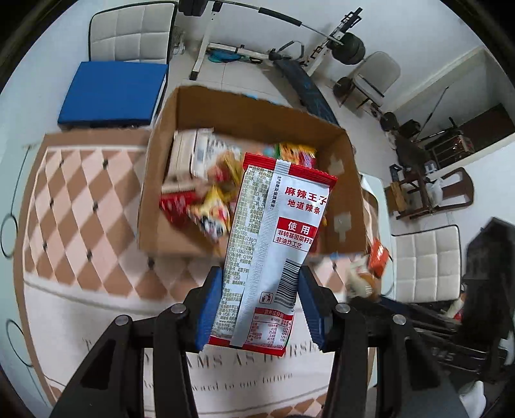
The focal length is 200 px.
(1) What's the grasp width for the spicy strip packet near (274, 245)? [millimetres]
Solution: 47 millimetres
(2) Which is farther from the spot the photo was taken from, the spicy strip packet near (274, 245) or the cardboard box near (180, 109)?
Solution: the cardboard box
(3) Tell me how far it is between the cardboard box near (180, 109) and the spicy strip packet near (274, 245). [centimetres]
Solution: 30.2 centimetres
